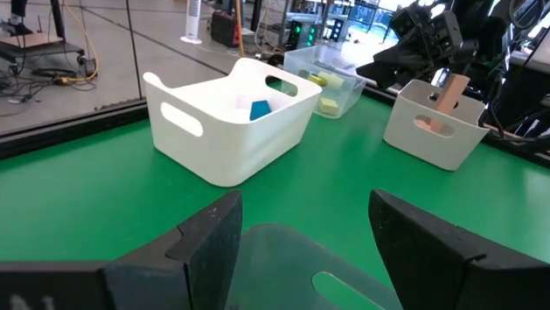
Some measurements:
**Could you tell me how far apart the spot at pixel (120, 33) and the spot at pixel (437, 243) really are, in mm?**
4092 mm

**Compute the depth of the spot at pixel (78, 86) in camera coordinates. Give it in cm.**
215.5 cm

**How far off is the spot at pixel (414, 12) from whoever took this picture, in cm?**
41.8 cm

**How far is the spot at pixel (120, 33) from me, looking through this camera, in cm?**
338.9 cm

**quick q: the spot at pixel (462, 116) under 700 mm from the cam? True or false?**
true

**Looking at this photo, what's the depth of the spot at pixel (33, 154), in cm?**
28.3 cm

